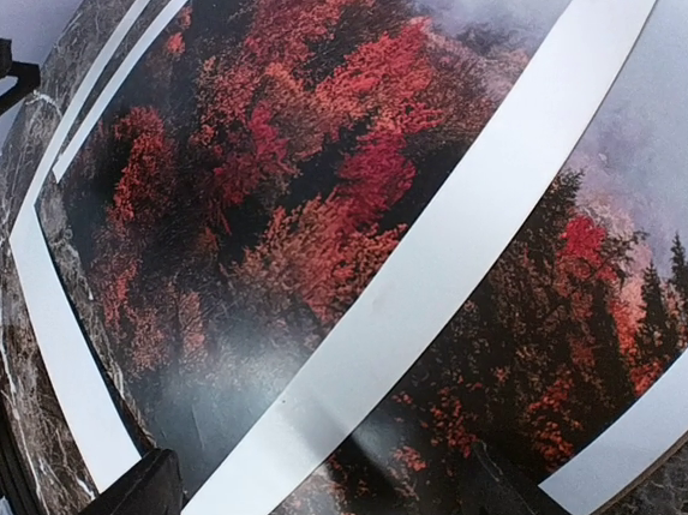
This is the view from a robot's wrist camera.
Question: What distance is the spot at pixel [187, 53] from the camera at? Answer in a sentence.
Answer: In camera coordinates, the spot at pixel [187, 53] has a depth of 18.3 cm.

Question: Please tell me the depth of the spot at pixel [459, 208] as seen from the camera. Answer in a sentence.
Answer: In camera coordinates, the spot at pixel [459, 208] has a depth of 11.1 cm.

Question: Not the pixel distance, the real one: how far is the spot at pixel [459, 208] from the spot at pixel [461, 275]? Answer in a sentence.
Answer: As the crow flies, the spot at pixel [459, 208] to the spot at pixel [461, 275] is 1.9 cm.

Question: How far away does the spot at pixel [603, 373] sit from the point where this was shot? Answer in a sentence.
Answer: Along the camera's viewing axis, the spot at pixel [603, 373] is 8.7 cm out.

Question: Can you tell me whether the spot at pixel [620, 211] or the spot at pixel [359, 83] is closer to the camera? Answer in a sentence.
Answer: Looking at the spot at pixel [620, 211] and the spot at pixel [359, 83], what sits nearer the lens is the spot at pixel [620, 211].

